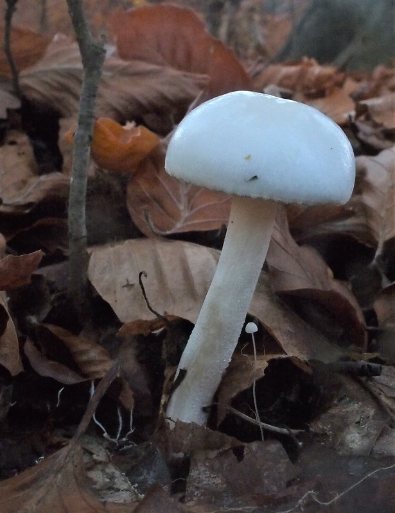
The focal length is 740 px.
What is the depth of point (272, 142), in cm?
15.7
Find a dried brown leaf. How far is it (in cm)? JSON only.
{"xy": [114, 88], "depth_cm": 27.4}
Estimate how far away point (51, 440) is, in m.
0.185
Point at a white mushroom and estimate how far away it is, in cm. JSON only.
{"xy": [255, 181], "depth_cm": 15.6}
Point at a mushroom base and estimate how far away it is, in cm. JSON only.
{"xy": [224, 308], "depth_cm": 18.6}
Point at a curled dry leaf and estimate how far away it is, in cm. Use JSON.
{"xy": [190, 290], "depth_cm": 20.3}
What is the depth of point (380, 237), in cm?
22.6
